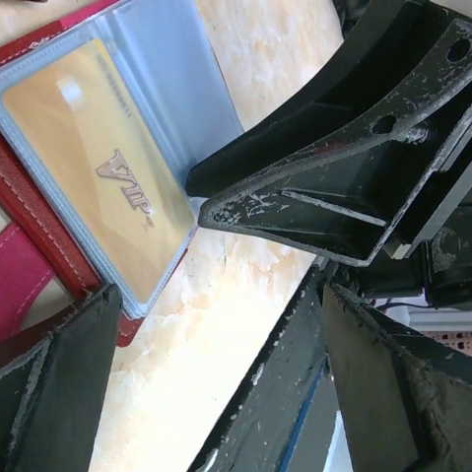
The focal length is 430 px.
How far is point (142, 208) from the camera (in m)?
0.165
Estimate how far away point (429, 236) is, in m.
0.190
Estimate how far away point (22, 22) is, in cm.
13.8
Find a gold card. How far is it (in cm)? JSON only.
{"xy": [71, 107], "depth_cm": 14.0}
